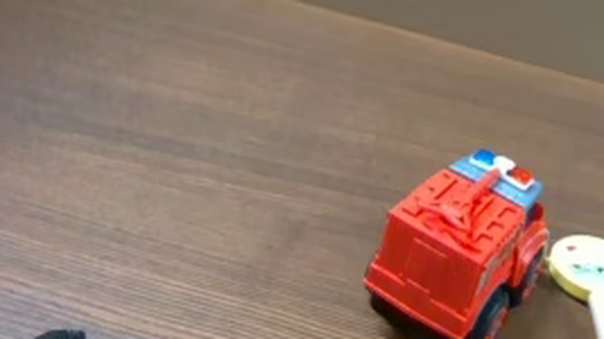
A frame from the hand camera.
Q: Find the distance between the spot at (593, 251) and the camera. Measure in centimetres.
A: Its depth is about 38.6 centimetres.
Q: Quick one: depth of the spot at (593, 25) in centimetres?
A: Maybe 56.3 centimetres.
Q: Can you tell how far the spot at (261, 297) is from the camera in centimetres?
A: Its depth is about 34.9 centimetres.
Q: What depth does the camera see the spot at (471, 200) at in centimetres?
A: I'd estimate 31.3 centimetres.
Q: Estimate how far from the lens the spot at (369, 274) is. Measure in centimetres.
A: It's roughly 32.9 centimetres from the lens.
Q: The spot at (281, 39) is how far from the camera in centimetres?
A: Roughly 57.1 centimetres from the viewpoint.
Q: depth of the spot at (243, 64)
Measure in centimetres.
A: The camera is 52.8 centimetres from the spot at (243, 64).
